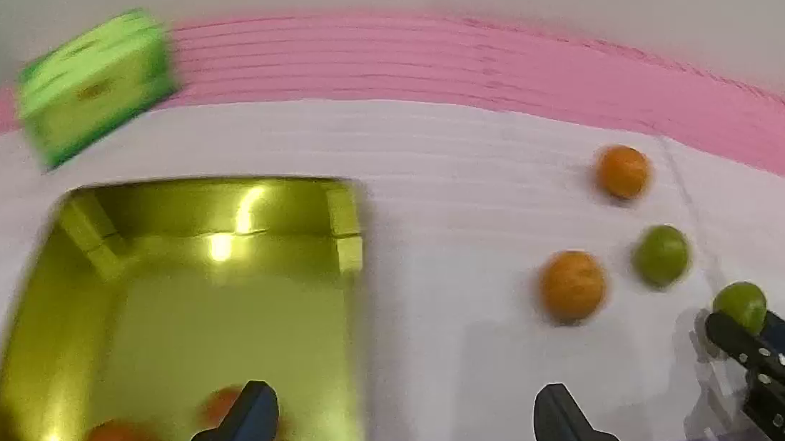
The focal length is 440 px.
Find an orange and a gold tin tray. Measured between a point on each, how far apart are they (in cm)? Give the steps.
Orange: pixel (574, 285), depth: about 21.2 cm
Gold tin tray: pixel (161, 295), depth: about 21.5 cm
Gap across the image: about 21.9 cm
Depth gap = 21.5 - 21.2 = 0.3 cm
Total distance = sqrt(gap across the image^2 + depth gap^2) = sqrt(21.9^2 + 0.3^2) = 21.9 cm
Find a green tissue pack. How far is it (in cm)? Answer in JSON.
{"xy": [94, 83], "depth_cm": 24.4}
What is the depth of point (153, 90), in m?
0.290
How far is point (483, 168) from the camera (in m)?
0.282
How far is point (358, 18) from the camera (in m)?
0.376
